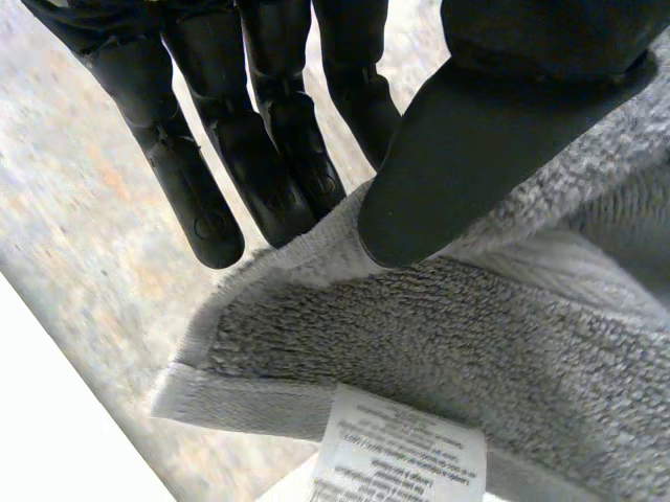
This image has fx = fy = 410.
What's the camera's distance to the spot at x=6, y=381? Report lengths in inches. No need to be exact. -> 24 in
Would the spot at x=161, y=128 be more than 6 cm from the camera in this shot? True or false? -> True
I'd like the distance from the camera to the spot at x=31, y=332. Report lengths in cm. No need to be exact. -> 63 cm
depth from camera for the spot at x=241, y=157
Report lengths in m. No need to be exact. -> 0.13 m
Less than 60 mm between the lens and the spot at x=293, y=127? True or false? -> False
